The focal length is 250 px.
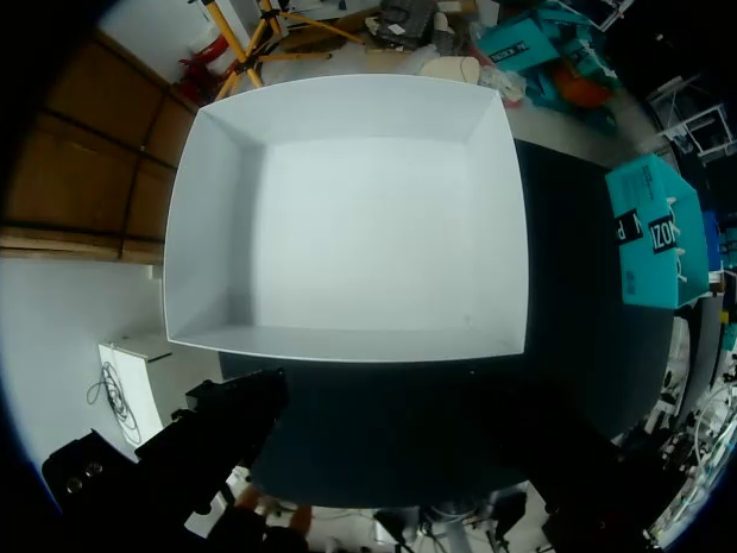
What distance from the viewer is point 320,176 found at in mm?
349

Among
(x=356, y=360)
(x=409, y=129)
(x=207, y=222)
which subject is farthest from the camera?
(x=409, y=129)

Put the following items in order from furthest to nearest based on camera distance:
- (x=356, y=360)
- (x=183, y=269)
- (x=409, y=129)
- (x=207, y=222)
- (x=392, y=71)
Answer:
(x=392, y=71)
(x=409, y=129)
(x=207, y=222)
(x=183, y=269)
(x=356, y=360)

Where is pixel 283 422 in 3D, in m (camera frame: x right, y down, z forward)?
(-0.140, 0.236, 0.343)

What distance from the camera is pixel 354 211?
34.7cm

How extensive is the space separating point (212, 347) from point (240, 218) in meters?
0.220

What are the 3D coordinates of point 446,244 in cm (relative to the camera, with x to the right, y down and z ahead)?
(11.0, -4.6, 34.2)

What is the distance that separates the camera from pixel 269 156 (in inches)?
13.87

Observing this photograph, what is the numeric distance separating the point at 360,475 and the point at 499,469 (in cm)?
26.9

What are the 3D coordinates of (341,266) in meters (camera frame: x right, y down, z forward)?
(-0.037, -0.013, 0.346)

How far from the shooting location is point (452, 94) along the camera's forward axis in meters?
0.228

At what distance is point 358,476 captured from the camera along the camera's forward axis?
33.7 cm

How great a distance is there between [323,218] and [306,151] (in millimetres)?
118

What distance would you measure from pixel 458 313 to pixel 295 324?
23.4cm

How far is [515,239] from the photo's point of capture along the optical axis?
0.215 metres

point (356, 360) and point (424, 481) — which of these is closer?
point (356, 360)

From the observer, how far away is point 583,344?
0.329 meters

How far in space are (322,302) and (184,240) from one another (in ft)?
0.673

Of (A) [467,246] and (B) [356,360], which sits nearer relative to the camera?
(B) [356,360]

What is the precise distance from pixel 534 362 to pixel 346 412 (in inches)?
12.39

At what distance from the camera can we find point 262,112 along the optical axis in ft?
0.858

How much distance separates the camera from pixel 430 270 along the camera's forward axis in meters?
0.342

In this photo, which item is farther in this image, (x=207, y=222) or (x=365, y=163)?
(x=365, y=163)
